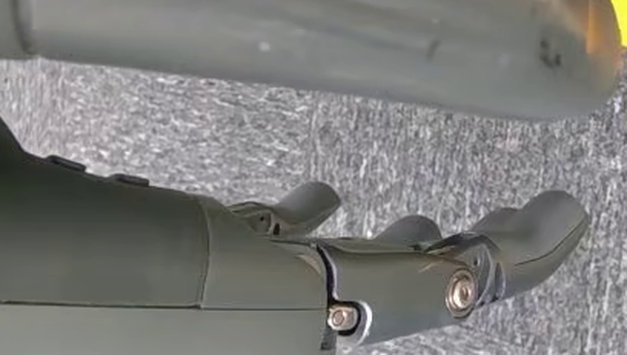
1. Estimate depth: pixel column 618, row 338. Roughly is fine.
62 centimeters
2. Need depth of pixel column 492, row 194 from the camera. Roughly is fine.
69 centimeters
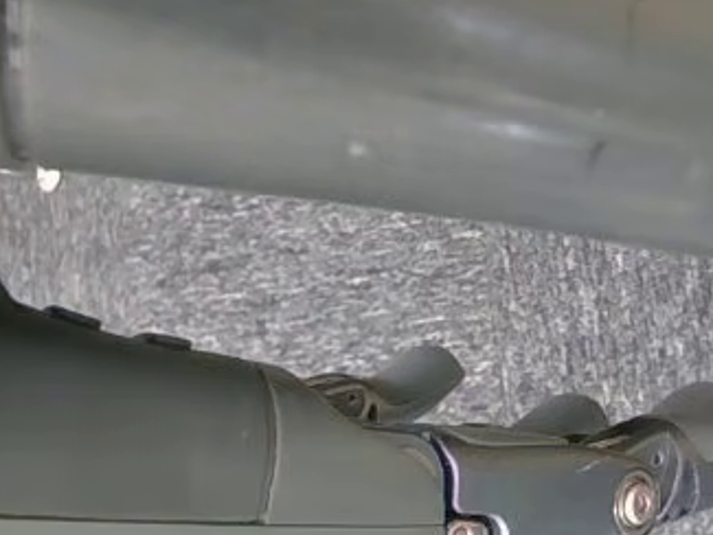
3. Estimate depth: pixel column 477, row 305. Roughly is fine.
80 centimeters
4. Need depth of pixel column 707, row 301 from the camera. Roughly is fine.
65 centimeters
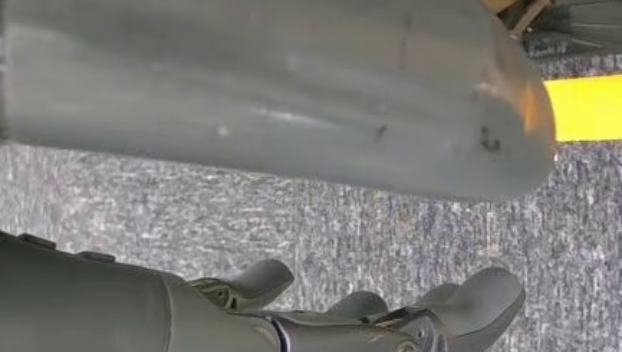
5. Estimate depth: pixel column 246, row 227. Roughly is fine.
86 centimeters
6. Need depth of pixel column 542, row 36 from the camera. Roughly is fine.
60 centimeters
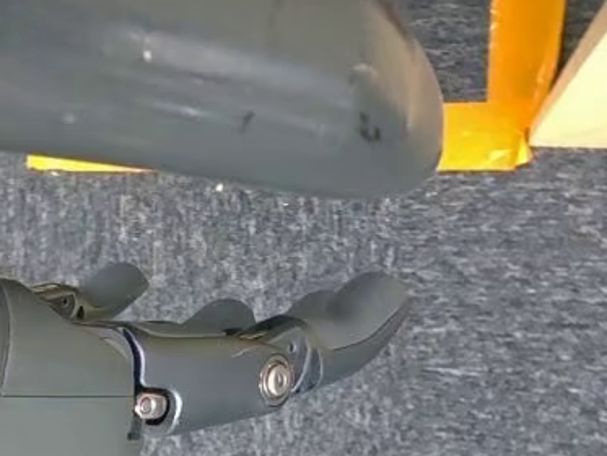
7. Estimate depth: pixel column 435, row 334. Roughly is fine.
67 centimeters
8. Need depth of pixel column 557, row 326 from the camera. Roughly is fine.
65 centimeters
